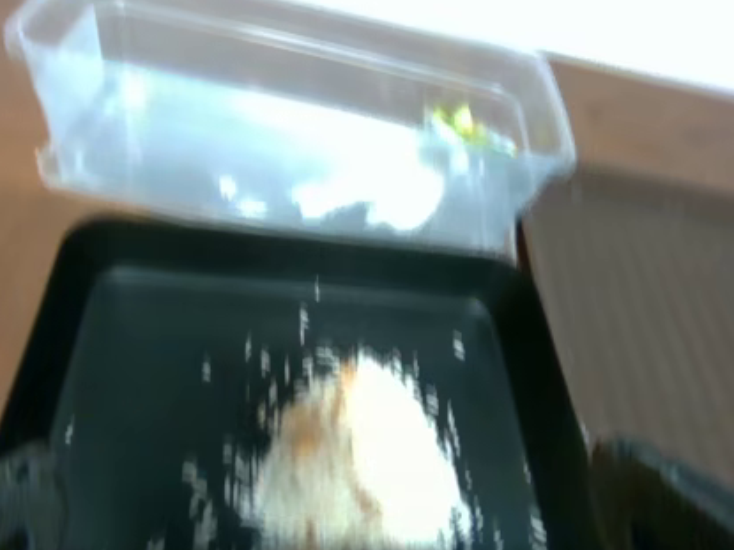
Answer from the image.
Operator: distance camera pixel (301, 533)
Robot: Around 10.5 in.
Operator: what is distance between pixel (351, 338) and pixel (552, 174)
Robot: Close to 5.8 in.
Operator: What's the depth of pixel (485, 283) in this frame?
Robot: It's roughly 14.7 in from the lens.
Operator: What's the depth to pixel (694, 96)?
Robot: I'd say 24.8 in.
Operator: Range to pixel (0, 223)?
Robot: Roughly 13.3 in.
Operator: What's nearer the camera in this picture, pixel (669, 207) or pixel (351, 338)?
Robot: Looks like pixel (351, 338).
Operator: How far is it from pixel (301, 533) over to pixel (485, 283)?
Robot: Straight line: 7.4 in.
